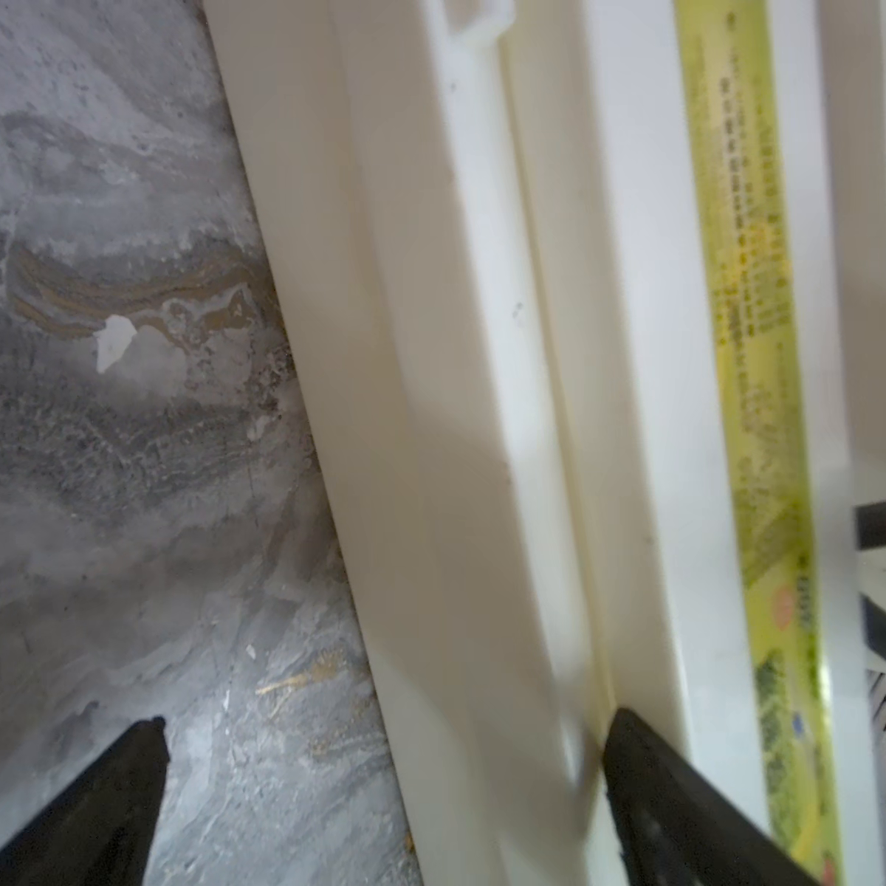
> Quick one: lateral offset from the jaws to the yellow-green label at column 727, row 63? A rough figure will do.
right by 0.06 m
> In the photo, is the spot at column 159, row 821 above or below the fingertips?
below
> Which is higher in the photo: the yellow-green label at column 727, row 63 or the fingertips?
the yellow-green label at column 727, row 63
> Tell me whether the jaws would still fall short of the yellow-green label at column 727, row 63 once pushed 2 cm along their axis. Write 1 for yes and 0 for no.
1
